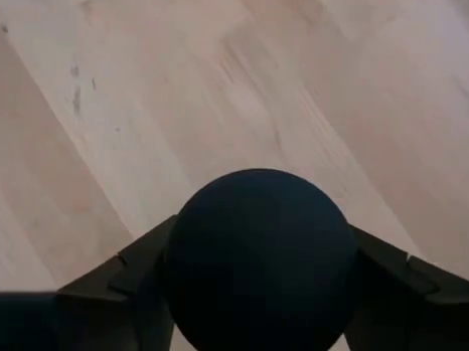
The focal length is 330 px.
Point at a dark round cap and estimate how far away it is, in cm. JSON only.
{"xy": [261, 275], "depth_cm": 7.1}
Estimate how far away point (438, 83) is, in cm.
22.1
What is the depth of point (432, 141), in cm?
21.4
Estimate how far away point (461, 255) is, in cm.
20.3
